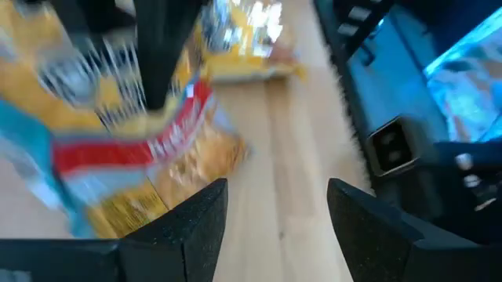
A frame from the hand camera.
Query: To point the jaws dead-on at the packet seen at x=245, y=43, how much should they move horizontally and vertically in the gripper's frame? (in inches)
Result: Left by 0.7 inches, then up by 2.5 inches
Query: Along the approach axis only, how far from the fingertips to the packet seen at x=245, y=43? (in inches)
Result: Around 6.2 inches
